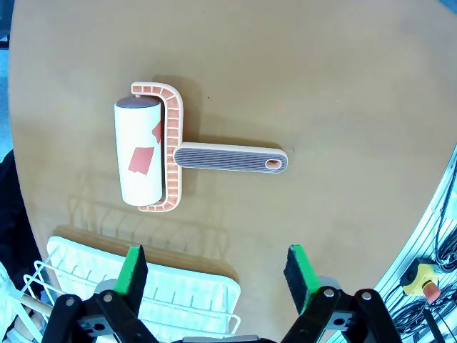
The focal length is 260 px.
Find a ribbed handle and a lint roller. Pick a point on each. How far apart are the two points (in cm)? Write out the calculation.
Ribbed handle: pixel (228, 159), depth: about 24.9 cm
Lint roller: pixel (146, 158), depth: about 23.5 cm
Difference in the image plane: about 7.7 cm
Depth difference = 24.9 - 23.5 = 1.4 cm
Total distance = sqrt(difference in the image plane^2 + depth difference^2) = sqrt(7.7^2 + 1.4^2) = 7.8 cm
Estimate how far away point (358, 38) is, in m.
0.201
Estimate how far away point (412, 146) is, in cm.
24.8
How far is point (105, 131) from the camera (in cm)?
26.5
